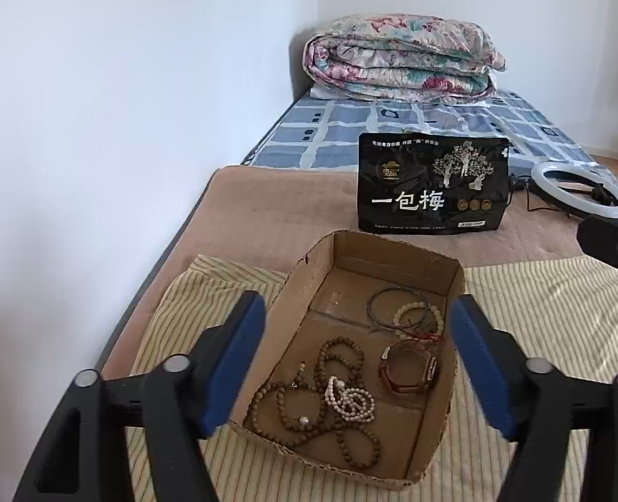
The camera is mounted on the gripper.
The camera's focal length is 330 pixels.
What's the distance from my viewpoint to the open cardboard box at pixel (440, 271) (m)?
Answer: It's about 0.37 meters away.
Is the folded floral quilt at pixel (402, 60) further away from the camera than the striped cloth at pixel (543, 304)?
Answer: yep
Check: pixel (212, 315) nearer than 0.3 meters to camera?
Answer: nope
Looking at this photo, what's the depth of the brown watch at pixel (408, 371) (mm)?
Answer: Looks like 314 millimeters.
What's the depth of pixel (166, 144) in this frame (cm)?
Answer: Roughly 47 centimeters.
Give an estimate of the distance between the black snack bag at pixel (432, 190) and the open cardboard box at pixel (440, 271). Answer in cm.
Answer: I'd say 15 centimeters.
